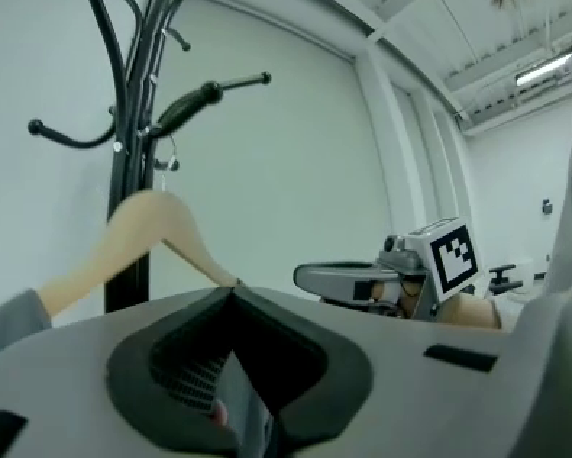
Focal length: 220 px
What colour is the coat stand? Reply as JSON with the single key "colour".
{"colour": "black"}
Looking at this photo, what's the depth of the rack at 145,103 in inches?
7 in.
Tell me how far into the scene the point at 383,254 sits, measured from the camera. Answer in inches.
11 in.
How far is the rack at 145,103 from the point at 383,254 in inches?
13 in.
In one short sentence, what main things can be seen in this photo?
A coat stand, a clothes hanger, gripper jaws, another gripper-like device with a square marker, and a ceiling light are in view.
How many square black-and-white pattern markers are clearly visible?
One
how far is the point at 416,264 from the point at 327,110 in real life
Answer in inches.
48 in.
